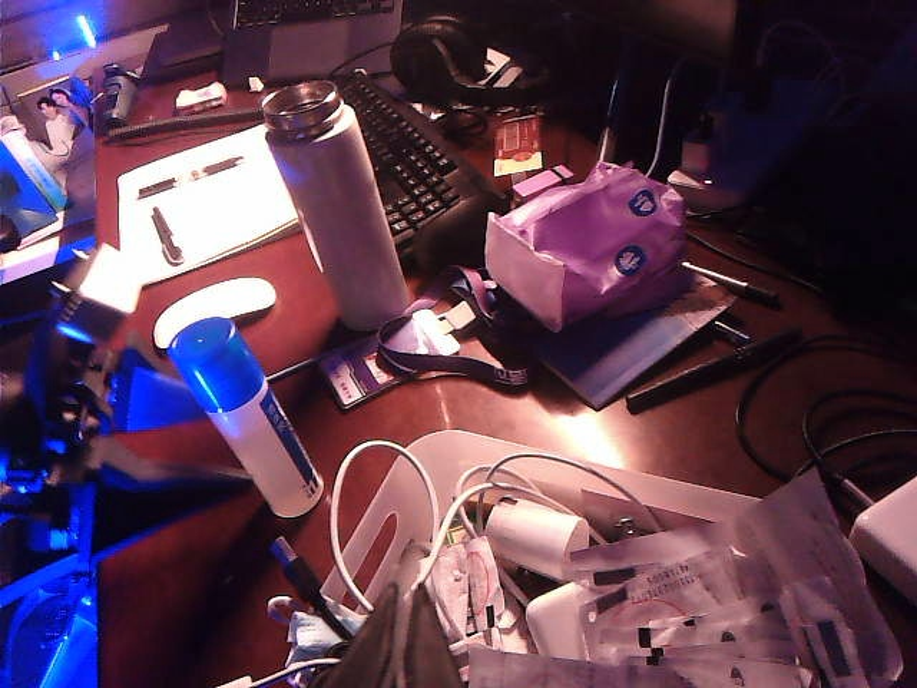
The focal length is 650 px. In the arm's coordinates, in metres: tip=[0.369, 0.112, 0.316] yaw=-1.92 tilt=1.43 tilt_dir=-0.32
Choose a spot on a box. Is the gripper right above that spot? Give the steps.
Box: pixel (436, 472)
Going straight down, the gripper lands: below the image
Offset right in the image ≈ -0.043 m
Offset up in the image ≈ 0.177 m
Image right, in the arm's axes = (cos(yaw), sin(yaw)) = (cos(-1.92), sin(-1.92)) = (-0.342, -0.940)
Image up, in the arm's axes = (-sin(yaw), cos(yaw)) = (0.940, -0.342)
Move = offset right * image right + offset up * image up = -0.043 * (-0.342, -0.940) + 0.177 * (0.940, -0.342) = (0.181, -0.020) m
Target = tip + move = (0.369, 0.112) + (0.181, -0.020) = (0.550, 0.092) m
Length of the move = sqrt(0.181^2 + (-0.020)^2) = 0.182 m
Lined up (within 0.02 m)? 0.182 >= 0.02, so no
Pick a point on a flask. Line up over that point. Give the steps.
Flask: pixel (337, 201)
Going straight down, the gripper lands: below the image
Offset right in the image ≈ -0.116 m
Offset up in the image ≈ 0.381 m
Image right, in the arm's axes = (cos(yaw), sin(yaw)) = (cos(-1.92), sin(-1.92)) = (-0.342, -0.940)
Image up, in the arm's axes = (-sin(yaw), cos(yaw)) = (0.940, -0.342)
Move = offset right * image right + offset up * image up = -0.116 * (-0.342, -0.940) + 0.381 * (0.940, -0.342) = (0.398, -0.021) m
Target = tip + move = (0.369, 0.112) + (0.398, -0.021) = (0.767, 0.091) m
Length of the move = sqrt(0.398^2 + (-0.021)^2) = 0.399 m
Already lined up (within 0.02 m)? 0.399 >= 0.02, so no
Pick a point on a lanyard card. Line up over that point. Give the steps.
Lanyard card: pixel (367, 373)
Going straight down, the gripper lands: below the image
Offset right in the image ≈ -0.122 m
Offset up in the image ≈ 0.337 m
Image right, in the arm's axes = (cos(yaw), sin(yaw)) = (cos(-1.92), sin(-1.92)) = (-0.342, -0.940)
Image up, in the arm's axes = (-sin(yaw), cos(yaw)) = (0.940, -0.342)
Move = offset right * image right + offset up * image up = -0.122 * (-0.342, -0.940) + 0.337 * (0.940, -0.342) = (0.359, -0.001) m
Target = tip + move = (0.369, 0.112) + (0.359, -0.001) = (0.728, 0.111) m
Length of the move = sqrt(0.359^2 + (-0.001)^2) = 0.359 m
Already lined up (within 0.02 m)? 0.359 >= 0.02, so no
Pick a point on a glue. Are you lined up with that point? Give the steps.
Glue: pixel (257, 422)
Going straight down, the gripper lands: below the image
Offset right in the image ≈ -0.148 m
Offset up in the image ≈ 0.211 m
Image right, in the arm's axes = (cos(yaw), sin(yaw)) = (cos(-1.92), sin(-1.92)) = (-0.342, -0.940)
Image up, in the arm's axes = (-sin(yaw), cos(yaw)) = (0.940, -0.342)
Move = offset right * image right + offset up * image up = -0.148 * (-0.342, -0.940) + 0.211 * (0.940, -0.342) = (0.249, 0.067) m
Target = tip + move = (0.369, 0.112) + (0.249, 0.067) = (0.618, 0.179) m
Length of the move = sqrt(0.249^2 + 0.067^2) = 0.258 m
Lined up (within 0.02 m)? 0.258 >= 0.02, so no
